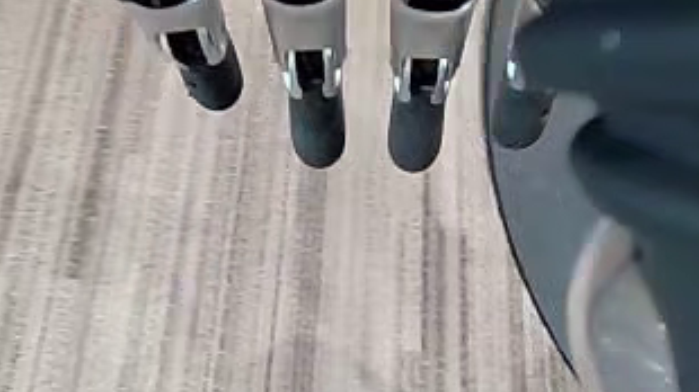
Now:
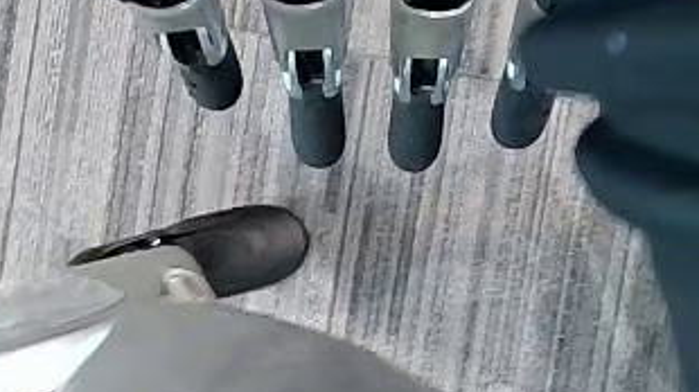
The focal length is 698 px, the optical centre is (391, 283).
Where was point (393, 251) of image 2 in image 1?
out of view
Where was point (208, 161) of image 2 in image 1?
out of view
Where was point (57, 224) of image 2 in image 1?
out of view
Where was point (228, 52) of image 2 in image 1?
on the gripper
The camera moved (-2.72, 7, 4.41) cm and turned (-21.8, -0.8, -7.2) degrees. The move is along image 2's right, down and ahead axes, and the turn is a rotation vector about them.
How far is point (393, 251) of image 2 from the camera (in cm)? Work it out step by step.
Match in image 1: out of view, so can't triangulate
Depth ≈ 53.9 cm
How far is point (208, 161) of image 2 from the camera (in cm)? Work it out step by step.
Match in image 1: out of view, so can't triangulate
Depth ≈ 52.0 cm
